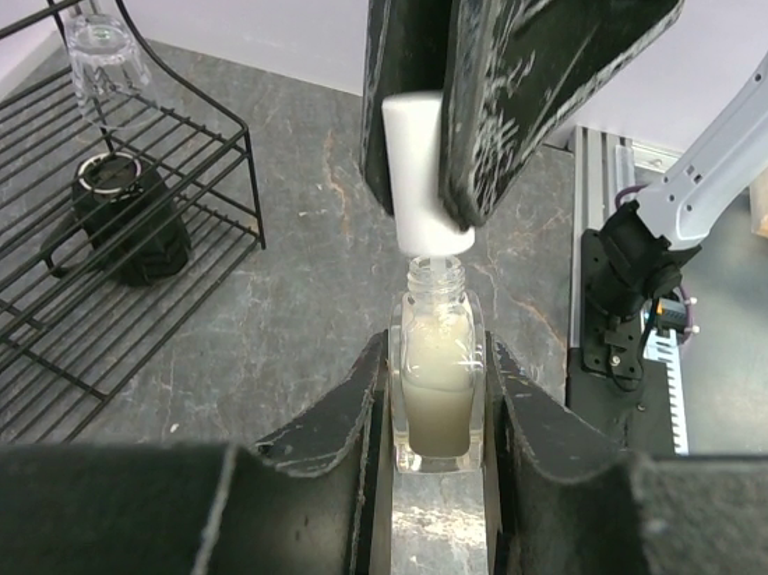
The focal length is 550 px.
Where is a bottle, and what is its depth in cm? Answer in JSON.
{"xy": [436, 332], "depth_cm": 11.6}
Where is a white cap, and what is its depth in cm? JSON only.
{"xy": [411, 116], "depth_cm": 10.0}
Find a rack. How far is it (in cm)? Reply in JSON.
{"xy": [76, 332], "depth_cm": 49.7}
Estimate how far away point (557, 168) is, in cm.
76.5
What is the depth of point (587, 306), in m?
0.623
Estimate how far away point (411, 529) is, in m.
0.466
